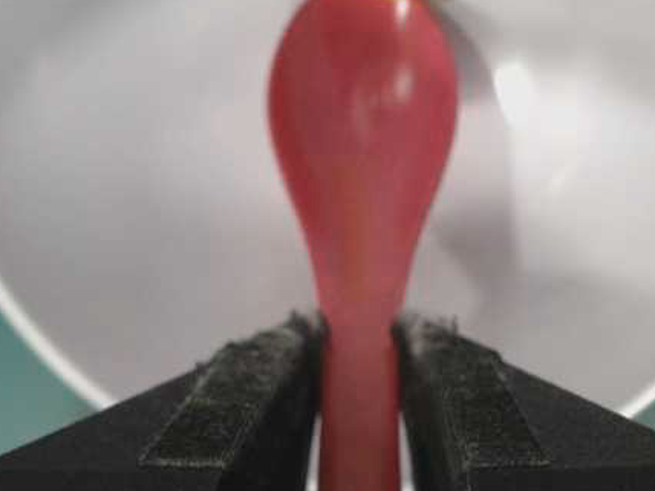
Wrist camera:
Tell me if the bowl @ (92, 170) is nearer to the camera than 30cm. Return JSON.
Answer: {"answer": true}
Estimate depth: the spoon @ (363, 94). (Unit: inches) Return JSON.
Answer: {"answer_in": 6.9}
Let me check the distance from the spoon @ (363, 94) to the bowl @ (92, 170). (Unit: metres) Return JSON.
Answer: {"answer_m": 0.061}
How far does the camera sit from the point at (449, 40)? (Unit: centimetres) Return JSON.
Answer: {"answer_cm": 20.3}
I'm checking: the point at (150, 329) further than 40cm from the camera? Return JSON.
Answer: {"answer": false}
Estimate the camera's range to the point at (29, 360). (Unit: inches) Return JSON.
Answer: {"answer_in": 11.2}
